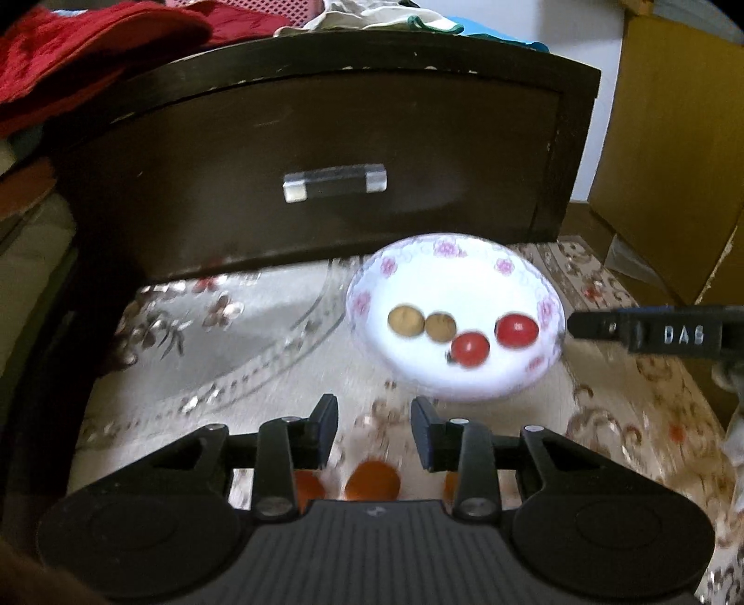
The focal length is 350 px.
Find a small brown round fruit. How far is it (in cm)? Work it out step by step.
Location: (404, 320)
Opposite edges: (388, 321), (424, 321)
Size in pixels = 424 - 388 = 36 px
True size ≈ 2.8 cm
Distance = focal length · true size / size in pixels = 350 · 2.8 / 36 = 27.2 cm
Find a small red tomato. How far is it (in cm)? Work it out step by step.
Location: (471, 347)
Opposite edges: (467, 366), (473, 332)
Size in pixels = √((473 - 467)² + (366 - 332)²) = 35 px
True size ≈ 2.6 cm
Distance = focal length · true size / size in pixels = 350 · 2.6 / 35 = 26.0 cm
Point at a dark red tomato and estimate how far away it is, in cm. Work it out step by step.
Location: (517, 330)
Opposite edges: (516, 313), (516, 348)
Size in pixels = 348 - 313 = 35 px
True size ≈ 2.7 cm
Distance = focal length · true size / size in pixels = 350 · 2.7 / 35 = 27.0 cm
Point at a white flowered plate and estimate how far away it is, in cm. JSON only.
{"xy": [468, 278], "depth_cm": 31.7}
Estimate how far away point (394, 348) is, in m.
0.27
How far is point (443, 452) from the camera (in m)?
0.10
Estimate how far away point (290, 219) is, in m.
0.31
